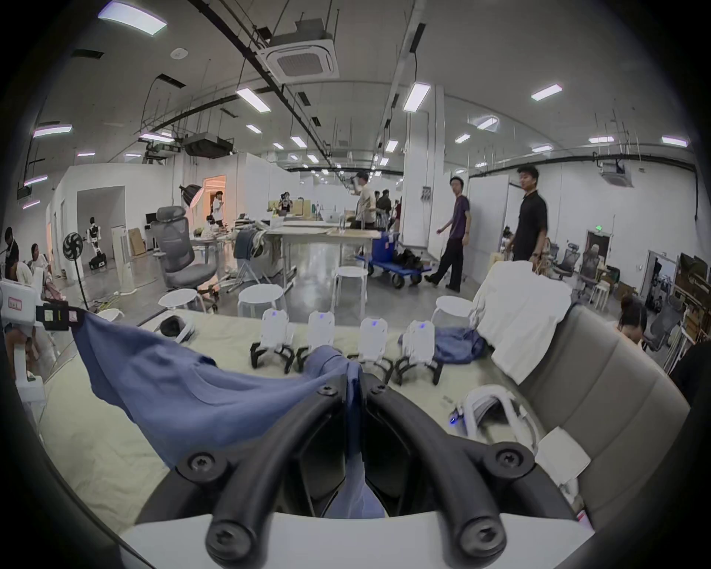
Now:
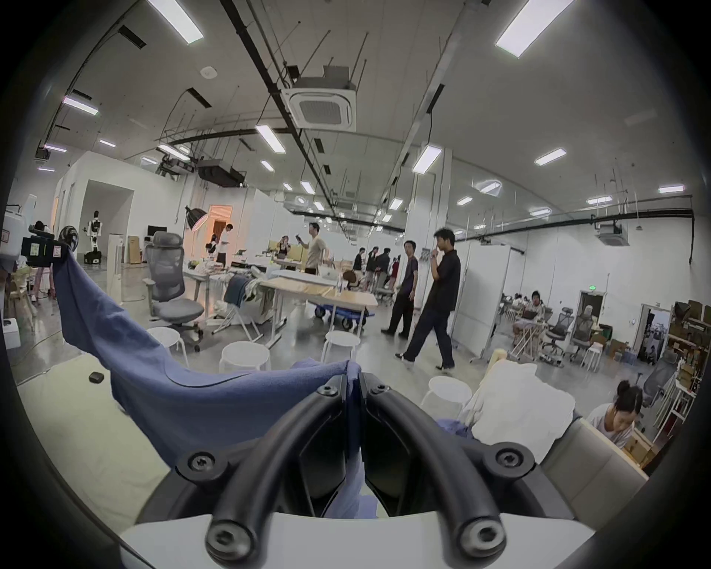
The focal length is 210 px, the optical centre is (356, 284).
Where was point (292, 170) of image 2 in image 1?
[280, 127]
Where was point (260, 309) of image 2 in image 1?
[269, 260]
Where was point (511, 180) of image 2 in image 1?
[508, 115]
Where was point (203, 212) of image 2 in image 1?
[198, 187]
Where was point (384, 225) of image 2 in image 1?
[382, 169]
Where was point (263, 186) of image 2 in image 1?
[253, 149]
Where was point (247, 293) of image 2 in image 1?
[256, 245]
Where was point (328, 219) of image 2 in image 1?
[324, 171]
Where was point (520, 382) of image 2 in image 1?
[517, 276]
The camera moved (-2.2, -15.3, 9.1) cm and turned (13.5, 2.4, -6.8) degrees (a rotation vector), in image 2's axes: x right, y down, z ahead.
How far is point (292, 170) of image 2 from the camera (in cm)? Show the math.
In image 1: (280, 127)
Lens distortion: too large to triangulate
Depth by eye ≈ 672.7 cm
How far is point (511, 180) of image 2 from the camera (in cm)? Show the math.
In image 1: (508, 115)
Lens distortion: too large to triangulate
Depth by eye ≈ 538.8 cm
